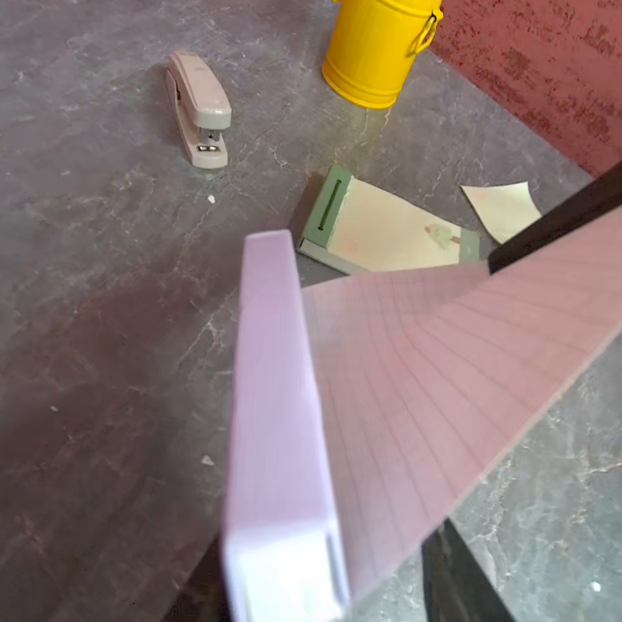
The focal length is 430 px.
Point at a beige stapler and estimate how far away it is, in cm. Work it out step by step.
Pixel: (196, 96)
Endpoints: (185, 52), (219, 167)
Size in pixels = √((219 - 185)² + (167 - 52)²) = 120 px
True size ≈ 9.6 cm
Depth = focal length × true size / size in pixels = 430 × 9.6 / 120 = 34.4 cm
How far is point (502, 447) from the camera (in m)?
0.076
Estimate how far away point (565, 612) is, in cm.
24.4
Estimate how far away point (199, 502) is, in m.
0.216
